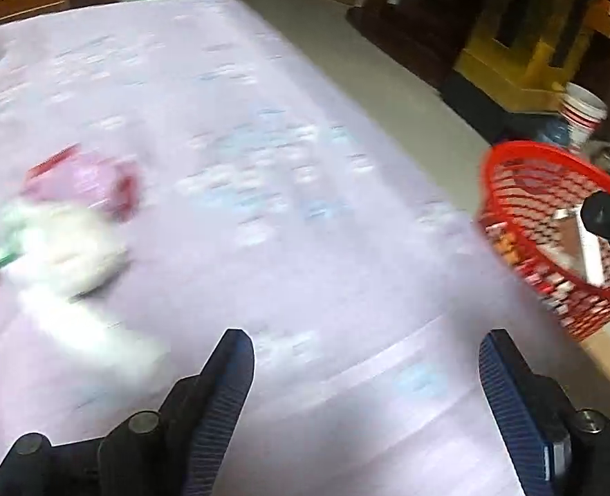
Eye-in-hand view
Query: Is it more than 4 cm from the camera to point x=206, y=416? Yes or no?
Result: Yes
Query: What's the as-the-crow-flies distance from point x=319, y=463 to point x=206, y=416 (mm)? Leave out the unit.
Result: 124
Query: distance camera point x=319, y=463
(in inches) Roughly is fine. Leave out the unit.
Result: 7
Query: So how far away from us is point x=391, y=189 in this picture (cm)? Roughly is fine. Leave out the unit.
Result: 33
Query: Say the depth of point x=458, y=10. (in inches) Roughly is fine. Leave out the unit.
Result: 100
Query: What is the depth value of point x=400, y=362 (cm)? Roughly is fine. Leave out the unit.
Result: 23
